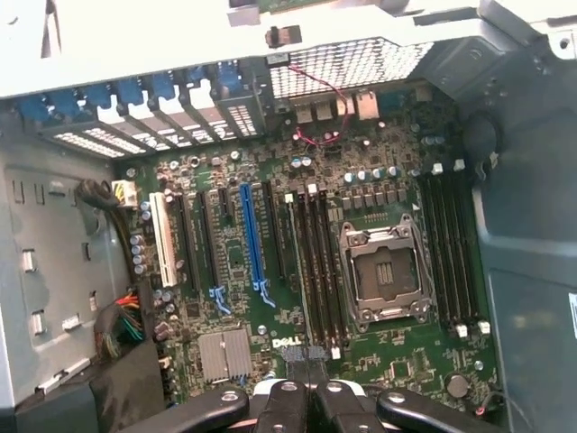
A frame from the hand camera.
CPU socket pixel ... (383, 276)
